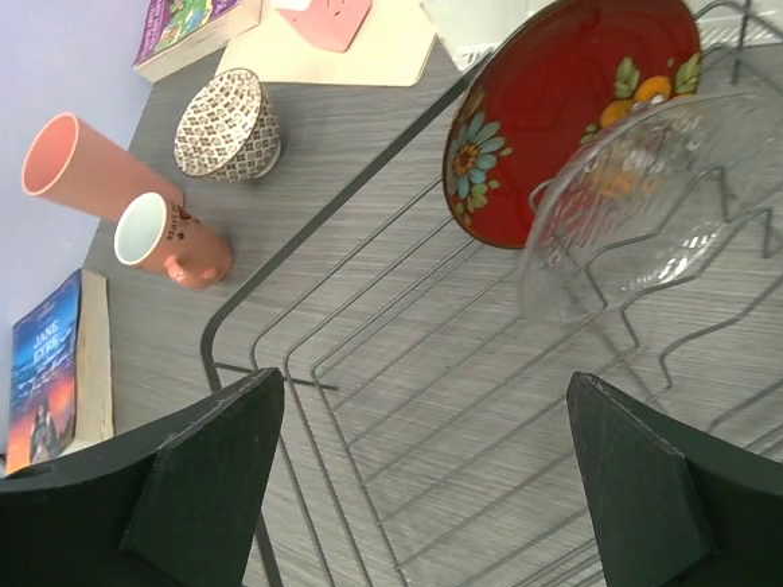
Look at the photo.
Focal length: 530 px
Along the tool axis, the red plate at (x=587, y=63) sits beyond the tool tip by 7.7 in.
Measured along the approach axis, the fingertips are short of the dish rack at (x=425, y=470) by 3.0 in.
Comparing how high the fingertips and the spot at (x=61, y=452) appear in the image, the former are higher.
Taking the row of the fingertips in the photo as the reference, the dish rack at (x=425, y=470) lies below it.
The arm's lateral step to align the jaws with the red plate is 3.2 in to the right.
